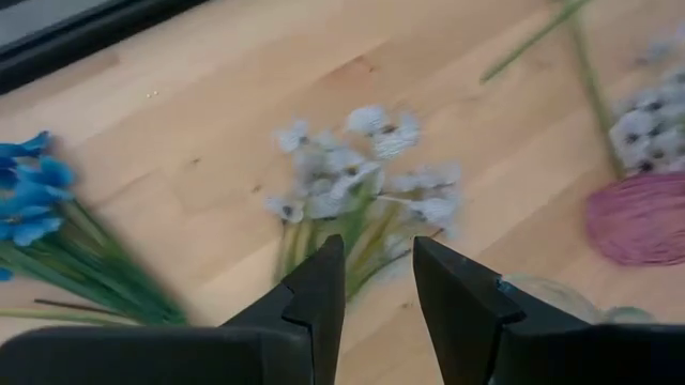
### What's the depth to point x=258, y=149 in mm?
278 mm.

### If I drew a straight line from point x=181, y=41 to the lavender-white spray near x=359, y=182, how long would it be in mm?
194 mm.

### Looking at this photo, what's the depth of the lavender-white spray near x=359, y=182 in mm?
278 mm.

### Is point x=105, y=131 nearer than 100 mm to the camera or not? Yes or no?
No.

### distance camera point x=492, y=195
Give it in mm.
286 mm.

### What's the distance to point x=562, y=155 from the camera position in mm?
300 mm.

